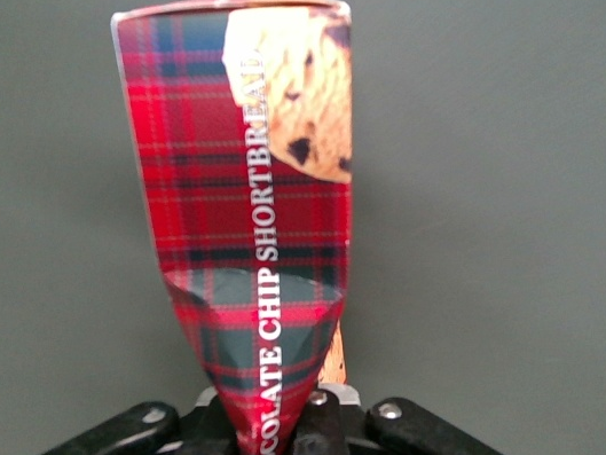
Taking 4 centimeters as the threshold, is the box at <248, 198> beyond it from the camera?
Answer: yes
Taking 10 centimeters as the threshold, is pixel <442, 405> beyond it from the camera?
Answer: yes
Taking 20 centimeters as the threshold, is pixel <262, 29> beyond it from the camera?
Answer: no
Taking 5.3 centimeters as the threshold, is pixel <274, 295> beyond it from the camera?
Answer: yes
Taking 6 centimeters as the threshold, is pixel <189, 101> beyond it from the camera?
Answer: yes
